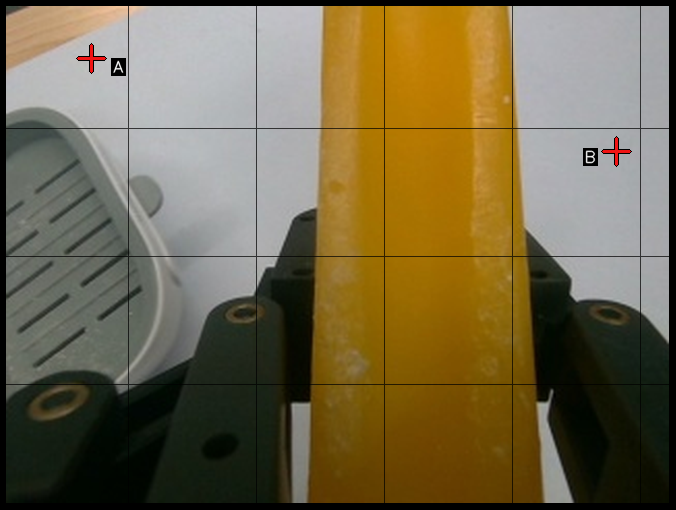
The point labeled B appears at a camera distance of 9.7 in.
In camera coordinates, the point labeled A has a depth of 10.5 in.
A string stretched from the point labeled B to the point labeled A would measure 12.0 in.
